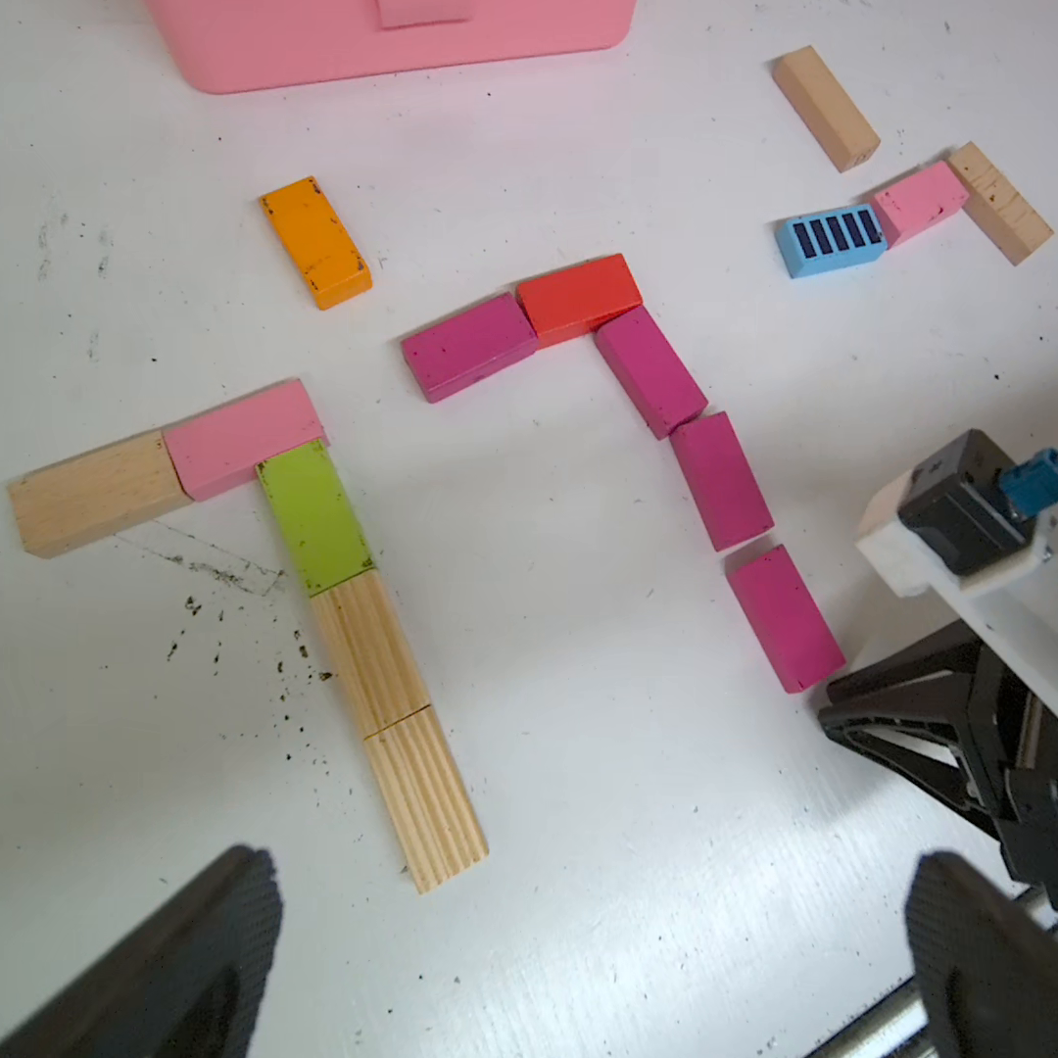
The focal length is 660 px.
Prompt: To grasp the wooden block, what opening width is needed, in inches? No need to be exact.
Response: Roughly 1 inch.

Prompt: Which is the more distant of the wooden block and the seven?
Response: The more distant is the seven.

